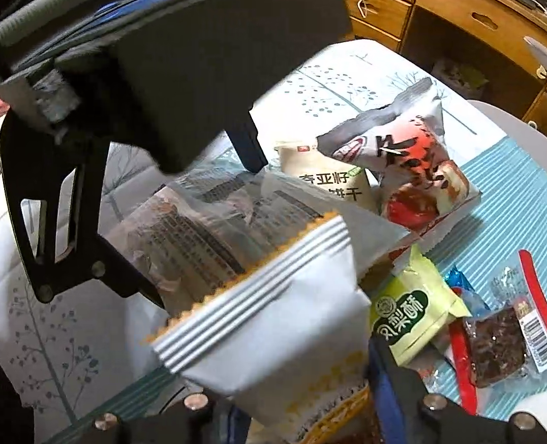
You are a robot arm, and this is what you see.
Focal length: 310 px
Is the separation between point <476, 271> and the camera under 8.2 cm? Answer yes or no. no
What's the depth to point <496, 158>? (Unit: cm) The depth is 24.8 cm.
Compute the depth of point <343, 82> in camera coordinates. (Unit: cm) It's about 30.3 cm away.
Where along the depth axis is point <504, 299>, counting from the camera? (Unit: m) About 0.141 m from the camera.
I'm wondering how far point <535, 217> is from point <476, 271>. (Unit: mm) That's roughly 107 mm.
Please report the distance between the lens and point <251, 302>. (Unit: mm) Somewhere near 73 mm.
